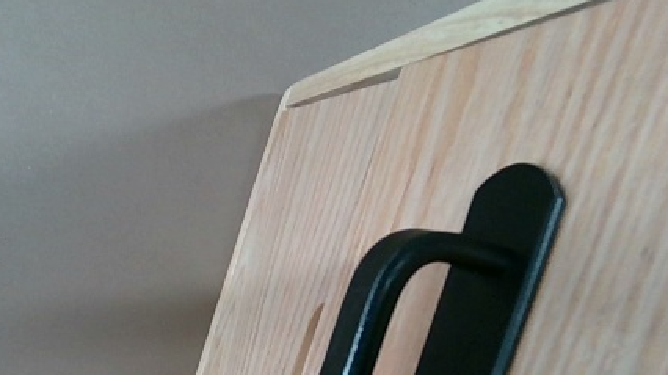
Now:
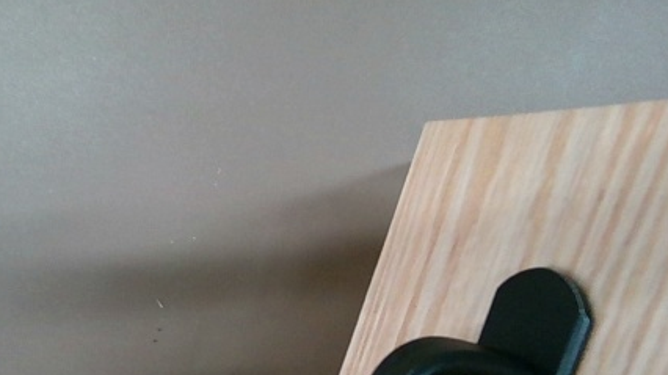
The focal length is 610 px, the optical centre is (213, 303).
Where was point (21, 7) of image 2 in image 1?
out of view
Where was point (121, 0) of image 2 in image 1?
out of view
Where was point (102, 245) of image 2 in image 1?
out of view
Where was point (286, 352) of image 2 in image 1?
[136, 294]
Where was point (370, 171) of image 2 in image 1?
[218, 103]
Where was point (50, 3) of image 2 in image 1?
out of view
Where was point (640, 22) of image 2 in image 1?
out of view
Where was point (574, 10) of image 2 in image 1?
out of view
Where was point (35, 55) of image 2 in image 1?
out of view
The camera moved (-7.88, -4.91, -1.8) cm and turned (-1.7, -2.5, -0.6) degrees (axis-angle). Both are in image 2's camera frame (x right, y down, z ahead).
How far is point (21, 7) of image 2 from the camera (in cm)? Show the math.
In image 1: out of view, so can't triangulate
Depth ≈ 32.3 cm
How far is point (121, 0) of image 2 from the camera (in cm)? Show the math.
In image 1: out of view, so can't triangulate
Depth ≈ 33.2 cm
